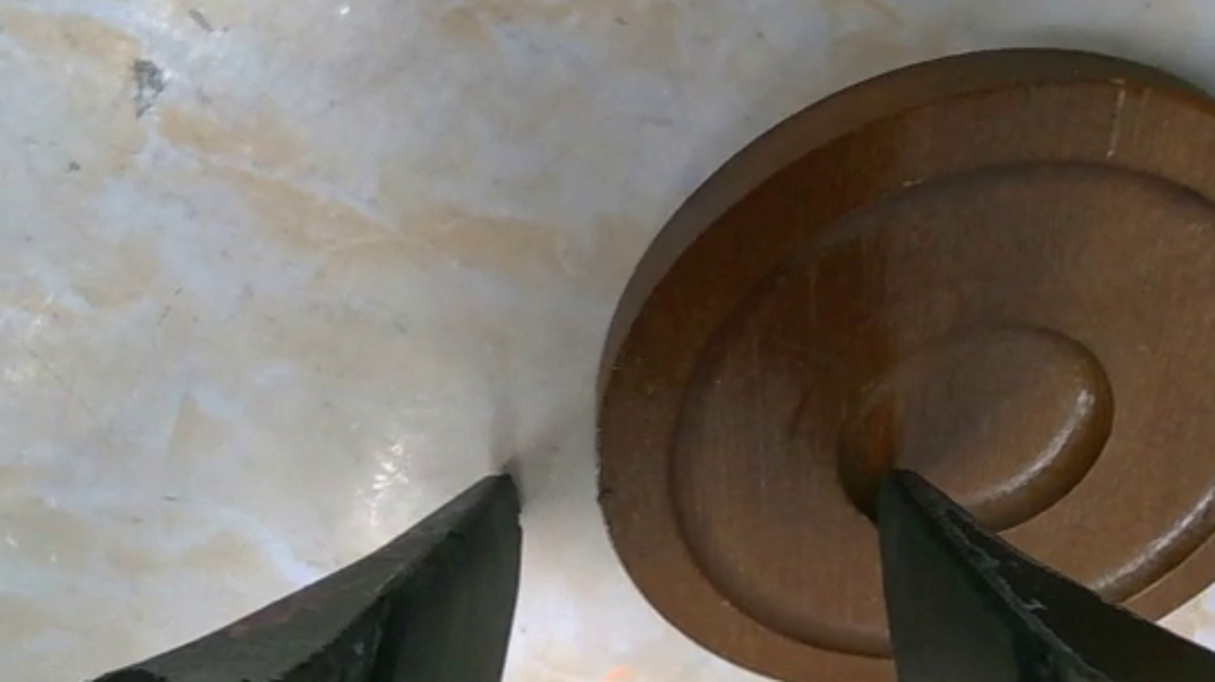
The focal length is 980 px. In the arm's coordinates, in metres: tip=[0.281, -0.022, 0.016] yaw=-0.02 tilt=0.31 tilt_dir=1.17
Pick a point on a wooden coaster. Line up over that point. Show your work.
Wooden coaster: pixel (1005, 282)
Going straight down, the gripper lands at: (695, 492)
Gap right in the picture: about 0.040 m
Gap up in the picture: about 0.037 m
Picture right, in the arm's axes = (cos(yaw), sin(yaw)) = (cos(-0.02), sin(-0.02)) = (1.000, -0.020)
Picture up, in the arm's axes = (-sin(yaw), cos(yaw)) = (0.020, 1.000)
Move = gap right * picture right + gap up * picture up = 0.040 * (1.000, -0.020) + 0.037 * (0.020, 1.000) = (0.041, 0.036) m
Goal = tip + move = (0.281, -0.022) + (0.041, 0.036) = (0.322, 0.014) m
Distance to move = sqrt(0.041^2 + 0.036^2) = 0.055 m
Lined up already (within 0.02 m)? 0.055 >= 0.02, so no
